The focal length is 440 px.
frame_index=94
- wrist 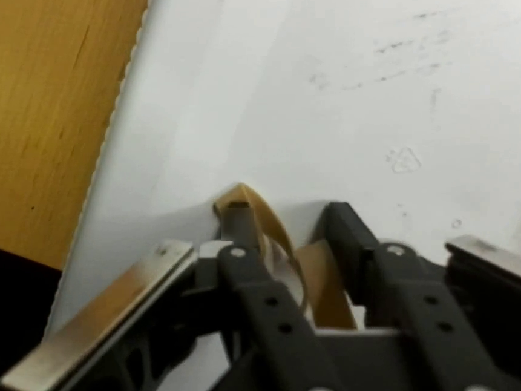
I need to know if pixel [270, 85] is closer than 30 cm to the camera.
Yep

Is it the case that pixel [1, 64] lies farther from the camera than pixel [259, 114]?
Yep

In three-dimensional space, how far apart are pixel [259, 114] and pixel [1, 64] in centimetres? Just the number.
22.4

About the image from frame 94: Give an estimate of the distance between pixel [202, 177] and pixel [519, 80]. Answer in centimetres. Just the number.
11.4

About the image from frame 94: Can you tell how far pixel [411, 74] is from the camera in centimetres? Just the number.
15.6

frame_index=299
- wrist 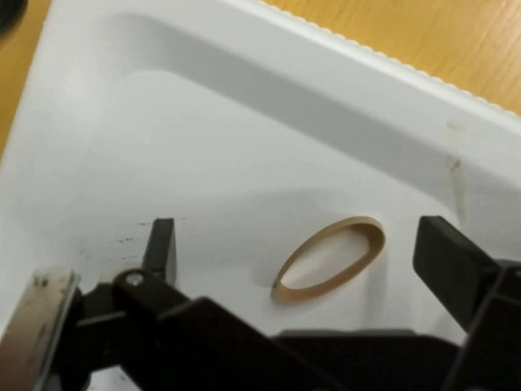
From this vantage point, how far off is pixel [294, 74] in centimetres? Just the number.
19.2

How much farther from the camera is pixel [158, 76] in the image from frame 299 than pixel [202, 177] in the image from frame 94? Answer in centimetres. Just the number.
4.3

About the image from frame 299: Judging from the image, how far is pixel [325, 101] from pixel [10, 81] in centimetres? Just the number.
32.1

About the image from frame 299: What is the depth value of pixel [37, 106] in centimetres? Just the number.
21.2

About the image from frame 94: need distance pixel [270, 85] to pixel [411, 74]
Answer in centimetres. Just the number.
4.8

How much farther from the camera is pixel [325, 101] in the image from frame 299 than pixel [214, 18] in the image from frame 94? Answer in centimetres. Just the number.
4.9

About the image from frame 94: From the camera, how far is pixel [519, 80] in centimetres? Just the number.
16.0

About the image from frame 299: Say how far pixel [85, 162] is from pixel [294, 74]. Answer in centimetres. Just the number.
11.2

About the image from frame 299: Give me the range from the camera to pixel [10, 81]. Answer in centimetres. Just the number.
38.0

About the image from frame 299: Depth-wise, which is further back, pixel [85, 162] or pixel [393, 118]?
pixel [85, 162]

